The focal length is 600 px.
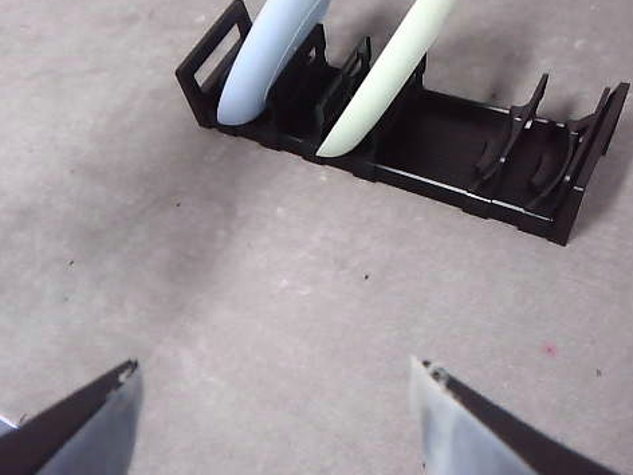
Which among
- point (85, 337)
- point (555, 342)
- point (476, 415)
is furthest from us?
point (85, 337)

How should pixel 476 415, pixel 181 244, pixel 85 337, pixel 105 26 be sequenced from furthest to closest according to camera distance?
pixel 105 26 > pixel 181 244 > pixel 85 337 > pixel 476 415

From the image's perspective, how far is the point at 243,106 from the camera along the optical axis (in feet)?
1.76

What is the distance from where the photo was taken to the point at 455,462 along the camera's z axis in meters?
0.11

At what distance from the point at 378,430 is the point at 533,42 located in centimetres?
43.4

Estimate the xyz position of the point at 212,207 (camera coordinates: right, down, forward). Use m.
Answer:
(-0.105, -0.031, 0.608)

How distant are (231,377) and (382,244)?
0.592 ft

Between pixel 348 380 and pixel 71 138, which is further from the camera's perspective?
pixel 71 138

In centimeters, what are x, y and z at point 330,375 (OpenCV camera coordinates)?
(1.2, 11.4, 49.7)

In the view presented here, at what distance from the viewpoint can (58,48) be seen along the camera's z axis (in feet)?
2.56

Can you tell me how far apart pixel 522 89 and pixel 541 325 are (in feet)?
0.84

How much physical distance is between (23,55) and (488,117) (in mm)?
594

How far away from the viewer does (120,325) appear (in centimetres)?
55.4

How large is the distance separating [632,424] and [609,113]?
239 millimetres

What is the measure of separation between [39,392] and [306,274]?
0.26 meters

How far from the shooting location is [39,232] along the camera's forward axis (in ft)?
2.06

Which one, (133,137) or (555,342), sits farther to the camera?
(133,137)

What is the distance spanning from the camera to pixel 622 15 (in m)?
0.65

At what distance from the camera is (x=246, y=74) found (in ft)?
1.65

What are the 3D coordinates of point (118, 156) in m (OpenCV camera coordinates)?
(-0.220, -0.090, 0.666)

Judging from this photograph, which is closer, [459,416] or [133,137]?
[459,416]

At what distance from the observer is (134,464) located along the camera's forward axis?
0.48 meters

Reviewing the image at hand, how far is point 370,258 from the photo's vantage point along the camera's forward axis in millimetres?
549
